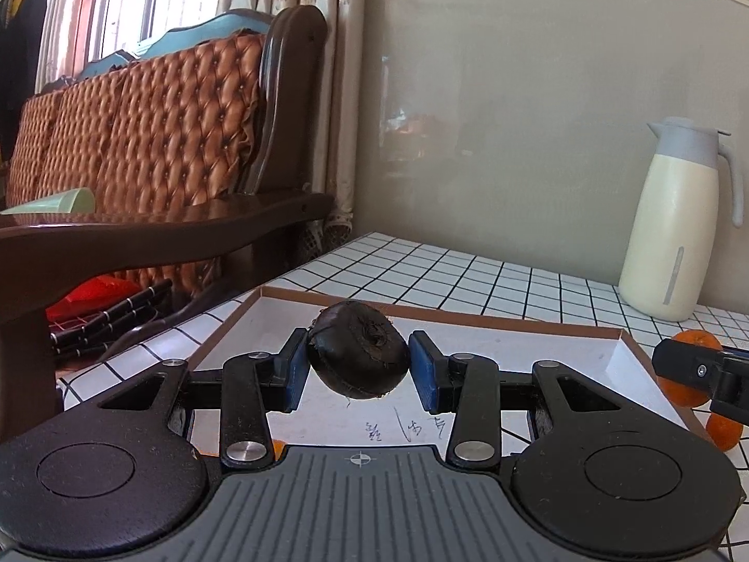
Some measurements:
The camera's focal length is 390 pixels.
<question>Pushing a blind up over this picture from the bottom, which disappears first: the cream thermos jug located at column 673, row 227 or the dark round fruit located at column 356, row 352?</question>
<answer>The dark round fruit.</answer>
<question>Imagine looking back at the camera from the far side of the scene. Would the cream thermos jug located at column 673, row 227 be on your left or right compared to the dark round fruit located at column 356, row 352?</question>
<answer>Left.</answer>
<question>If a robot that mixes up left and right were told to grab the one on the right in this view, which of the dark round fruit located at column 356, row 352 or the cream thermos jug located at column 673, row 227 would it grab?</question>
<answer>The dark round fruit.</answer>
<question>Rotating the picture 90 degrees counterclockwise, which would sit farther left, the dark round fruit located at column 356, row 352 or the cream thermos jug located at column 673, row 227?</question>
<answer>The cream thermos jug.</answer>
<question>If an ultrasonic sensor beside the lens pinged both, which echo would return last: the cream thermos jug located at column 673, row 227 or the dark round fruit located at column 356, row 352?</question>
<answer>The cream thermos jug.</answer>
